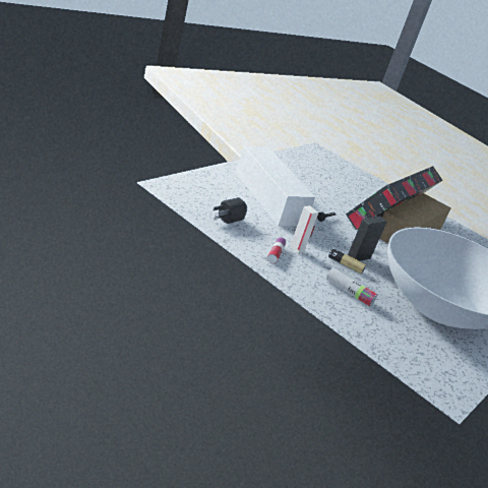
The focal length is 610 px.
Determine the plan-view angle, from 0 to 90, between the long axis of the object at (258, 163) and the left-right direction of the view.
66°.
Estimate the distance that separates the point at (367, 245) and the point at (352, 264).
1.6 inches.
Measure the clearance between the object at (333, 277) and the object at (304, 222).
2.2 inches.
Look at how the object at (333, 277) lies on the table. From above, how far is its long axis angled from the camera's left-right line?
37°.
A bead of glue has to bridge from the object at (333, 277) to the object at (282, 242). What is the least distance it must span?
2.6 inches.
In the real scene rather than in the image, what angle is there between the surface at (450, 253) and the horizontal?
55°.
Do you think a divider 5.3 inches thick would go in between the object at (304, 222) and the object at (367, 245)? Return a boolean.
False
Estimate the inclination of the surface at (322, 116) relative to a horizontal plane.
0°.
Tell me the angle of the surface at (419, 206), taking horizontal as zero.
0°.
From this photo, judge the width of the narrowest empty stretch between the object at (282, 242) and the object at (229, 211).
2.3 inches.
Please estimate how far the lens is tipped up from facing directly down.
59°.
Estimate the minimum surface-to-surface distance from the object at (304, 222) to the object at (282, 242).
0.4 inches.
